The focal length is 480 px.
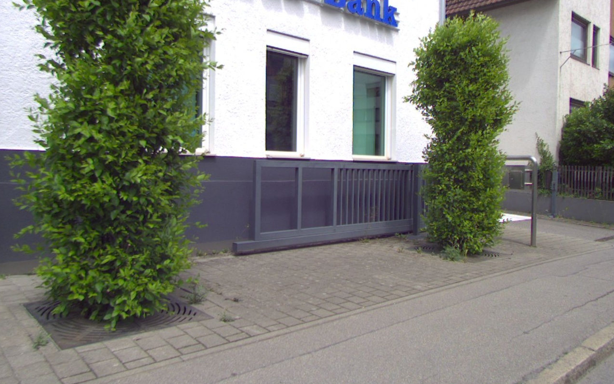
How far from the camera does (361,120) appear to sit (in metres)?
9.58

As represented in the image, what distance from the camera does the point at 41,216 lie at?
3.91 metres

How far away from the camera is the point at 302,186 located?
8.09 metres

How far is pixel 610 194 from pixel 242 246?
478 inches

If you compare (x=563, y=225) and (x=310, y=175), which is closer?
(x=310, y=175)

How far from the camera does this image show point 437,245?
27.5 feet

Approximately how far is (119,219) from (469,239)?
5.85 m

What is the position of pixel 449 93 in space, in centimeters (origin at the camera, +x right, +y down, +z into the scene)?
(234, -157, 790)

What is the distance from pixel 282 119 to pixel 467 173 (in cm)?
454

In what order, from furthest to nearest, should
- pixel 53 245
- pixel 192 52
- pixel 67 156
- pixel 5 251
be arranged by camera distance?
1. pixel 5 251
2. pixel 192 52
3. pixel 53 245
4. pixel 67 156

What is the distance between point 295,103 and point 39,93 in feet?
16.2

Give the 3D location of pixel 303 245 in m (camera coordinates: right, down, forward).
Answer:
(-0.06, 0.83, 7.78)

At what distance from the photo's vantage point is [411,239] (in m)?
8.89

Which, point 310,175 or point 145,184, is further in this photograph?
point 310,175

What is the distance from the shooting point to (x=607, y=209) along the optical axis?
45.8 ft

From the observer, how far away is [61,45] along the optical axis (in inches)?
146

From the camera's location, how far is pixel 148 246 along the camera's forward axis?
20.3ft

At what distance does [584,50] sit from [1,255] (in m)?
19.0

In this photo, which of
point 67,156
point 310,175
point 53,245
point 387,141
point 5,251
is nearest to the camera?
point 67,156

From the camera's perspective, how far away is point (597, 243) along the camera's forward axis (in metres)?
9.98

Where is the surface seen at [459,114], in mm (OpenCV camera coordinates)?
(2433, -1193, 7700)

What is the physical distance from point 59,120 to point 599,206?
48.3 feet
